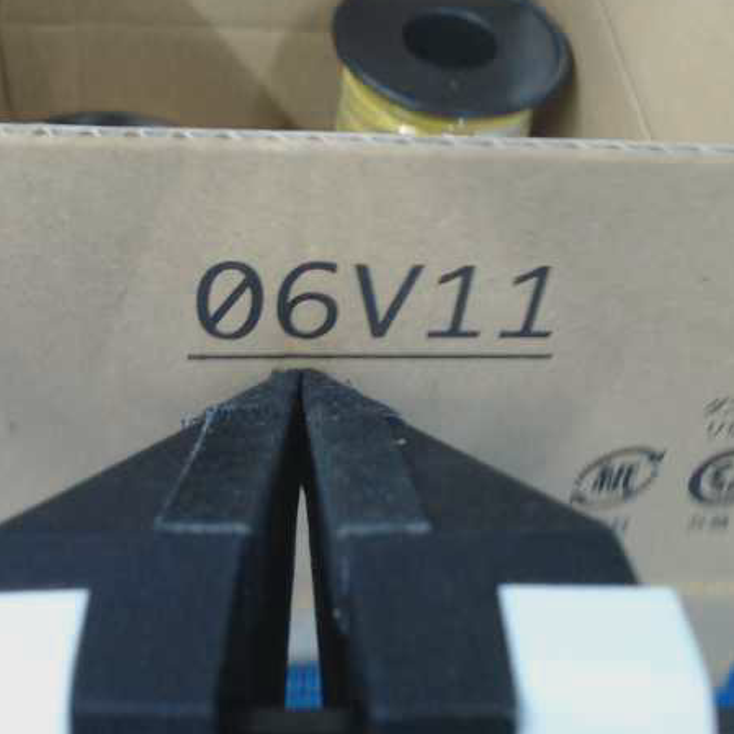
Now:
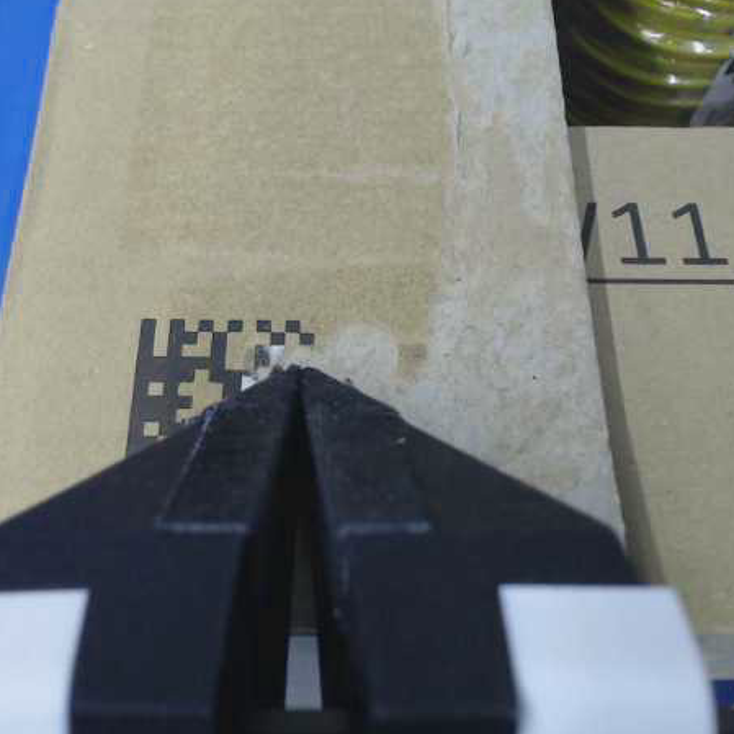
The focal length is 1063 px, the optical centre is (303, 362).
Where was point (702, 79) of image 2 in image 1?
hidden
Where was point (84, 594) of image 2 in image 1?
on the gripper
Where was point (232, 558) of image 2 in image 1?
on the gripper
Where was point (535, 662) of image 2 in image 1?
on the gripper
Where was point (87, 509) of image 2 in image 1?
on the gripper
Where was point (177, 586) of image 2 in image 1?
on the gripper
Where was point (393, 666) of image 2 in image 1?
on the gripper
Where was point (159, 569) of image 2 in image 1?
on the gripper
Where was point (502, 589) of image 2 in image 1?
on the gripper
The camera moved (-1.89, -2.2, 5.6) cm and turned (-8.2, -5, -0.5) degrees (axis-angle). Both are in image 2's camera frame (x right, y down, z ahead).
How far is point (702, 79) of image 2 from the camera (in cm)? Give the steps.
Same point in image 1: hidden, so can't triangulate
Depth ≈ 29.4 cm
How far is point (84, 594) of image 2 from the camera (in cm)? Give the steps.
Same point in image 1: it moves with the camera, so can't triangulate
Depth ≈ 8.6 cm
